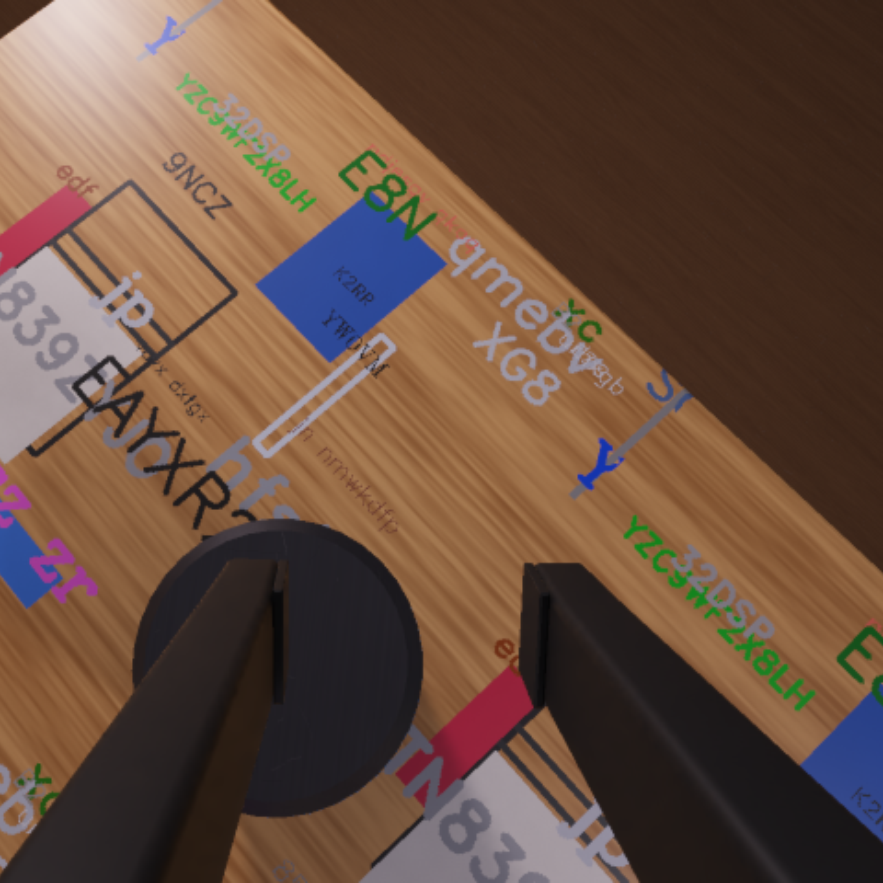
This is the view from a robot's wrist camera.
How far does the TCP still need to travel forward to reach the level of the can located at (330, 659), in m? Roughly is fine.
The can located at (330, 659): 0.07m.
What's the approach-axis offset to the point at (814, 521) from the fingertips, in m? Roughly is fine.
0.19m or so.
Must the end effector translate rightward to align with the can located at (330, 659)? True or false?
false
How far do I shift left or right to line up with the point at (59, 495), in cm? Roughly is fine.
That's 12cm to the left.
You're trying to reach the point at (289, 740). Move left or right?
From what I can see, left.
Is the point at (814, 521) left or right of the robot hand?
Going by the photo, right.
